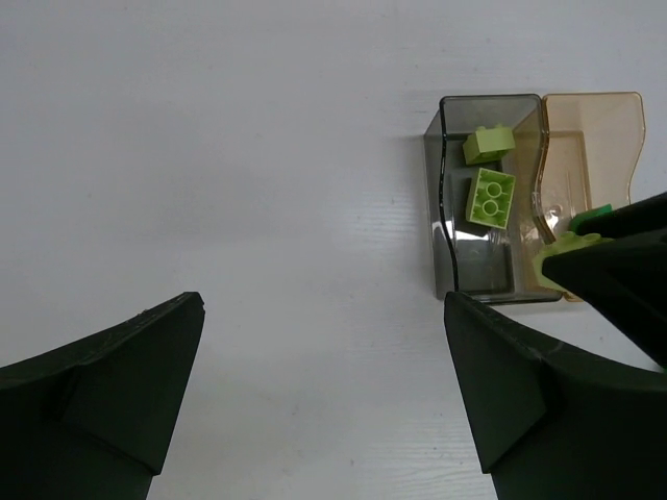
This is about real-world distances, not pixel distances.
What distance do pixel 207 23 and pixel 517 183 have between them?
12.34 inches

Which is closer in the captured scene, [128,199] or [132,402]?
[132,402]

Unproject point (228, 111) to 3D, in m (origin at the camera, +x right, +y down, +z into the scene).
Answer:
(-0.097, -0.129, 0.364)

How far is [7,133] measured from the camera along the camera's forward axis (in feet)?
1.159

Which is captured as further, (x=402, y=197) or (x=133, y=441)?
(x=402, y=197)

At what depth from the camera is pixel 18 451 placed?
66mm

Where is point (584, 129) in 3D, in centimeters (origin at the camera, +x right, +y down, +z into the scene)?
(22.9, -11.7, 37.3)

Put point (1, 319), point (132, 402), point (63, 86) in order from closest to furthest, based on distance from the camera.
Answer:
point (132, 402)
point (1, 319)
point (63, 86)

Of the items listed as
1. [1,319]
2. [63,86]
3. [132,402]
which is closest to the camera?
[132,402]

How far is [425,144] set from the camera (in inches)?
14.53

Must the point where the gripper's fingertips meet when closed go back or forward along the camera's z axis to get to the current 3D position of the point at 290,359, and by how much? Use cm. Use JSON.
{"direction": "forward", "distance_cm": 19.6}

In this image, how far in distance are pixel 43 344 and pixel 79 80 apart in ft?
0.763

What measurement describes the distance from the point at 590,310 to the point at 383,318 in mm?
187

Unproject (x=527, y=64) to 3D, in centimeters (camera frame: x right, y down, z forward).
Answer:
(18.1, -18.1, 38.2)

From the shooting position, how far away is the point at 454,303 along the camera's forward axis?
0.140 meters

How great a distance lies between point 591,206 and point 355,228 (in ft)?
0.715

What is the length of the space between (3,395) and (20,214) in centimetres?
36.4

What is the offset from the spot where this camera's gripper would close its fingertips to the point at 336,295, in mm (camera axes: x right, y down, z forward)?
(5, 18, 203)

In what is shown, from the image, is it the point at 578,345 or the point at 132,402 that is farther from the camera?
the point at 578,345

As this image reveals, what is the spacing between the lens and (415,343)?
35.2cm

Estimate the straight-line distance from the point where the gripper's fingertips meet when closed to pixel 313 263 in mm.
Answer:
206

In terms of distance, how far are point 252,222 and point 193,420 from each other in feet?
0.569

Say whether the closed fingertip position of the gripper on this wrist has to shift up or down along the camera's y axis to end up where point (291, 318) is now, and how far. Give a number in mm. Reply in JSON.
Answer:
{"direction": "down", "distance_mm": 37}

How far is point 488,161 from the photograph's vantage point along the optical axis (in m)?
0.369

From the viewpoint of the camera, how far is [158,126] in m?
0.360

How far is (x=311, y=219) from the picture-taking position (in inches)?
14.10

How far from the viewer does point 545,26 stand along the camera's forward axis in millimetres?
386
